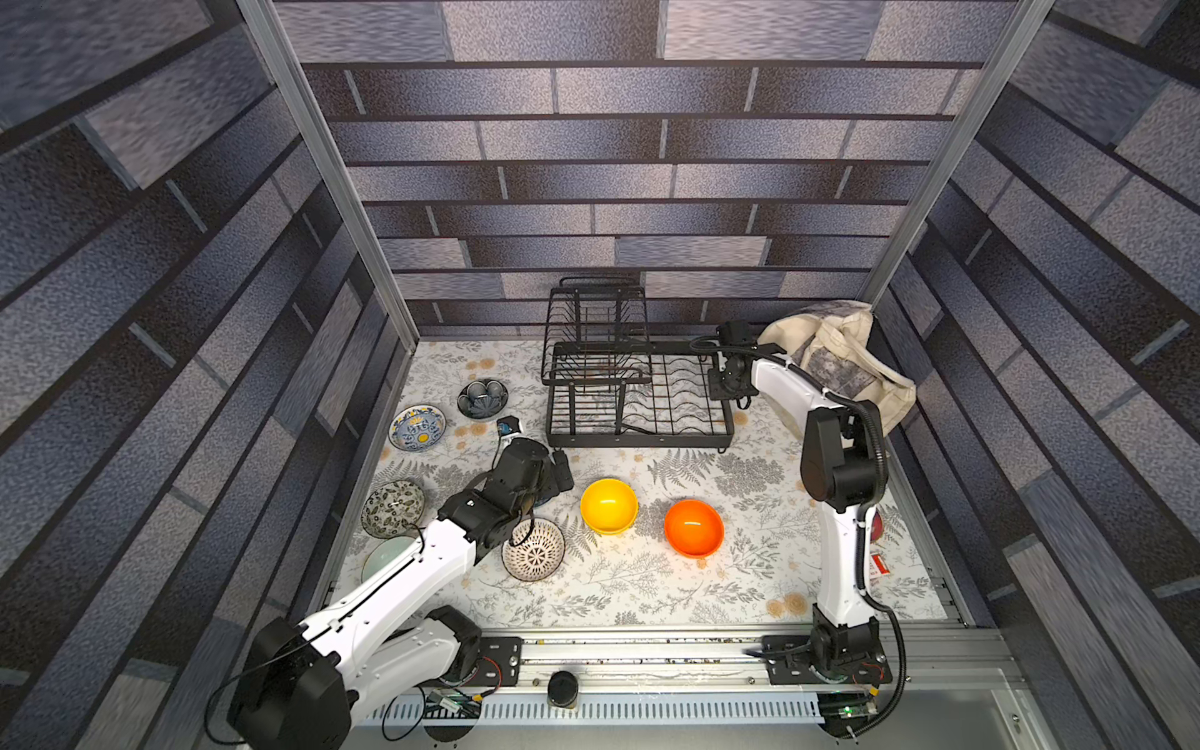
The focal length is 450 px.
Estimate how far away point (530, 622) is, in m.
0.797
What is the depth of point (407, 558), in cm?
50.6
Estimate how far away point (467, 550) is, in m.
0.536
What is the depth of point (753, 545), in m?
0.882
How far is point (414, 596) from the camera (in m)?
0.487
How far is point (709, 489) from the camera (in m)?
0.960
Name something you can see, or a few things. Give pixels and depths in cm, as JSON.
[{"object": "yellow plastic bowl", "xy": [608, 506], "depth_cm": 89.9}, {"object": "dark grey-blue ceramic bowl", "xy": [480, 398], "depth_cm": 108.2}, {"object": "black speckled ceramic bowl", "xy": [400, 506], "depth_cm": 92.1}, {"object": "blue yellow patterned bowl", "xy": [418, 427], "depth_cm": 104.0}]
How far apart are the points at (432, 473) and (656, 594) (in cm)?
52.7
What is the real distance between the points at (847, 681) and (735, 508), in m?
0.325
